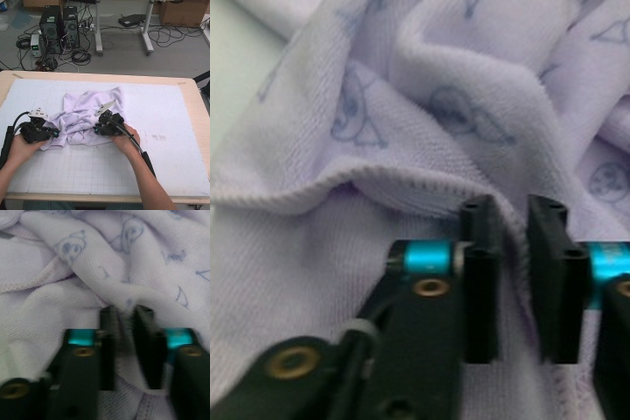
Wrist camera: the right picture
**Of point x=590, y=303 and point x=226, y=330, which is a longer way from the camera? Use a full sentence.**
Ranking point x=590, y=303 and point x=226, y=330 by depth, the farther comes out as point x=226, y=330.

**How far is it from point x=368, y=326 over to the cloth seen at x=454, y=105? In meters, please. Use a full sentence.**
The straight-line distance between point x=368, y=326 and the cloth seen at x=454, y=105 is 0.069 metres.

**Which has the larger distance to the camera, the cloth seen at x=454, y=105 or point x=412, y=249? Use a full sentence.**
Of the two, the cloth seen at x=454, y=105 and point x=412, y=249, the farther is the cloth seen at x=454, y=105.

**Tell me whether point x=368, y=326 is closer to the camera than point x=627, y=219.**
Yep.

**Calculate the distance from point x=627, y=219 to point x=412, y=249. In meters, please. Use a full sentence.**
Point x=627, y=219 and point x=412, y=249 are 0.080 metres apart.

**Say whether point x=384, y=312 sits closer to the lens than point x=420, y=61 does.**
Yep.

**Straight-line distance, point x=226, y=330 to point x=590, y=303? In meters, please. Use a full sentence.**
The actual distance between point x=226, y=330 and point x=590, y=303 is close to 0.083 metres.

